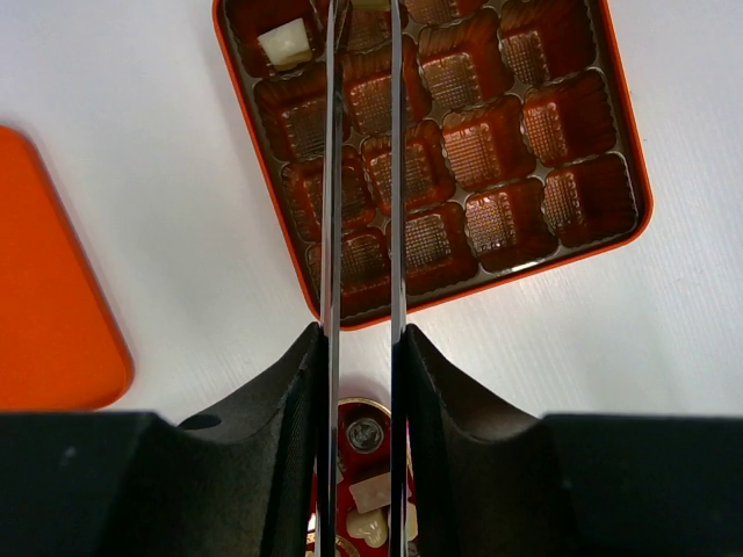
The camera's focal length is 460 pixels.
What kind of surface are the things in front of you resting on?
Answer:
They are resting on a plain, whitish flat surface.
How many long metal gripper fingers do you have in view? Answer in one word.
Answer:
Two
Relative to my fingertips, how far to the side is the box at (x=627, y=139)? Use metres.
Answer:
That's 0.131 m right.
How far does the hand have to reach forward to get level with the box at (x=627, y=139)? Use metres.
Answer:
Around 0.116 m forward.
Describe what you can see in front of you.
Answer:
A red-brown plastic tray divided into small square compartments lies at the top, mostly empty with a pale piece in one compartment. A flat orange object with rounded corners is at the left edge, and a round red container holding small items is partly hidden at the bottom. Your two long, thin metal gripper fingers reach up through the middle of the view from dark mounts.
